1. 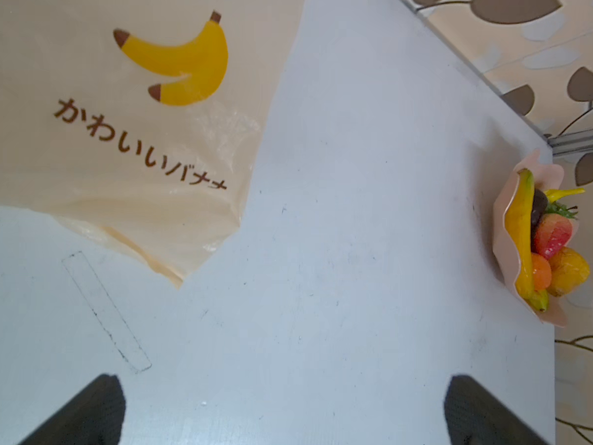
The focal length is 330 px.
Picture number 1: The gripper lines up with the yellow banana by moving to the left.
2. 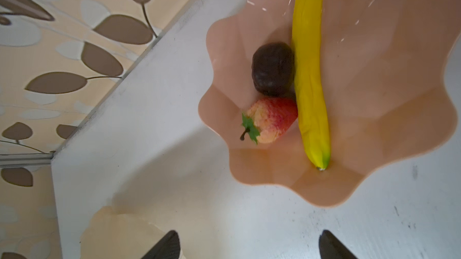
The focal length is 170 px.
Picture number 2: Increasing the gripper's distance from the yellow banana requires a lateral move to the left.
